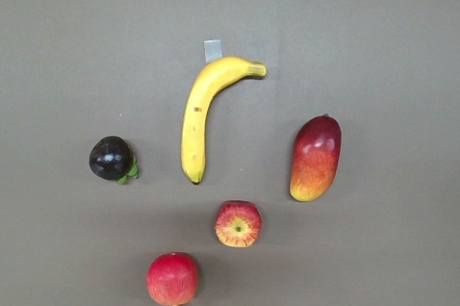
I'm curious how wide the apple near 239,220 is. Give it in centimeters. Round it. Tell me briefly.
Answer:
The apple near 239,220 has a width of 6 centimeters.
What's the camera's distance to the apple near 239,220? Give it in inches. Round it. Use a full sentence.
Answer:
The range from the camera to the apple near 239,220 is 20 inches.
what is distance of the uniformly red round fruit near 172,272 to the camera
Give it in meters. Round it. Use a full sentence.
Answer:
Seen from the camera, the uniformly red round fruit near 172,272 lies at a depth of 0.53 meters.
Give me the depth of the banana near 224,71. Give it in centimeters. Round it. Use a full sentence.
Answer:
The range from the camera to the banana near 224,71 is 50 centimeters.
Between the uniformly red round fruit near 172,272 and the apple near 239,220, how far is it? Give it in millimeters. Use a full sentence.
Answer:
Measured in 3D, the distance from the apple near 239,220 to the uniformly red round fruit near 172,272 is 120 millimeters.
